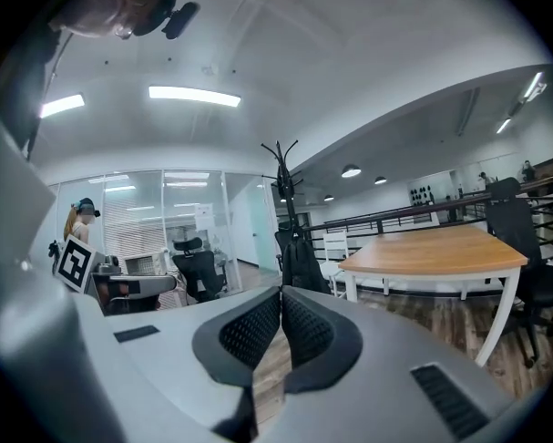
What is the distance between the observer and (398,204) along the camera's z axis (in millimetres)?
4330

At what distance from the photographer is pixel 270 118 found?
248.0cm

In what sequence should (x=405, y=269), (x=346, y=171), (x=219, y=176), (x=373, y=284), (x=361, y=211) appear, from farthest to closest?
(x=361, y=211) > (x=346, y=171) > (x=219, y=176) > (x=373, y=284) > (x=405, y=269)

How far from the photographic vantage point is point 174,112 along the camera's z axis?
1.670 meters

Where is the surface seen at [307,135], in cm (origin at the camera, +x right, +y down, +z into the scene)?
(52.3, -149.2, 211.4)

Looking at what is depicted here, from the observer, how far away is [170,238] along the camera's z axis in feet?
6.271

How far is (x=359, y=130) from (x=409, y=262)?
1721mm

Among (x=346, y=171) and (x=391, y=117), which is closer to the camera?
(x=391, y=117)

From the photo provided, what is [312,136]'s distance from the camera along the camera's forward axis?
203.6cm

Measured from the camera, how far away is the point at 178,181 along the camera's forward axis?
2.094 metres

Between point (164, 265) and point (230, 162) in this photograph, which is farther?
point (230, 162)

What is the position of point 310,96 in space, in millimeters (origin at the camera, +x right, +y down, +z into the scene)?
(557, -2174, 1846)

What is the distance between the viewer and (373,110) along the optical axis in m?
1.180

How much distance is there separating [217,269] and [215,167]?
1874mm

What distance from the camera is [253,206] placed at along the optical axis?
316.5 cm

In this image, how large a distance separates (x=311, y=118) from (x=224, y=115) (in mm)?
1594

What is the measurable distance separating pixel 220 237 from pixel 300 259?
194.6 centimetres

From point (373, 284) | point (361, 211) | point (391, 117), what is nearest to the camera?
point (391, 117)

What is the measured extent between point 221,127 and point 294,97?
1533 mm

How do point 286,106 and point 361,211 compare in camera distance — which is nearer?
point 286,106

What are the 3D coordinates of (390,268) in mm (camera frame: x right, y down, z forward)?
(586, 246, 563)

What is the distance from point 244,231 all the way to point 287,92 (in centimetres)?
295.7

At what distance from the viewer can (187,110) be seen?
1.725 meters
